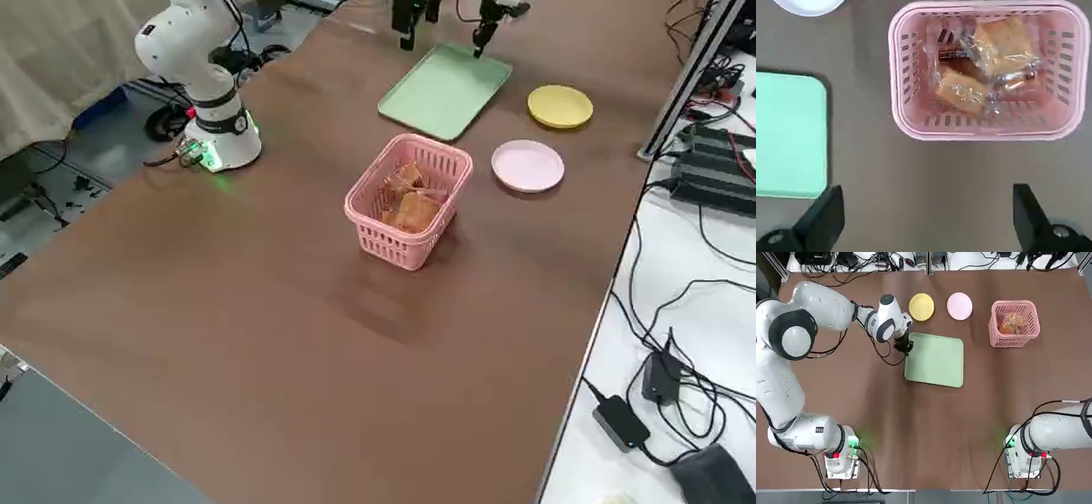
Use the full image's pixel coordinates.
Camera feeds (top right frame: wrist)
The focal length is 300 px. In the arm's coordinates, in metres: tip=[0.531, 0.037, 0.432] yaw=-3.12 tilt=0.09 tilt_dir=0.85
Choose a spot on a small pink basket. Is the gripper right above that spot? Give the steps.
Small pink basket: at (987, 71)
Going straight down, the gripper lands at: (954, 80)
Gap right in the picture ≈ 0.048 m
Gap up in the picture ≈ 0.014 m
Picture right, in the arm's axes = (cos(yaw), sin(yaw)) = (cos(-3.12), sin(-3.12)) = (-1.000, -0.022)
Picture up, in the arm's axes = (-sin(yaw), cos(yaw)) = (0.022, -1.000)
Move = gap right × picture right + gap up × picture up = 0.048 × (-1.000, -0.022) + 0.014 × (0.022, -1.000) = (-0.048, -0.015) m
Goal = tip + move = (0.531, 0.037) + (-0.048, -0.015) = (0.483, 0.022) m
Distance to move = √((-0.048)² + (-0.015)²) = 0.050 m
Lined up (within 0.02 m)? 0.050 ≥ 0.02, so no
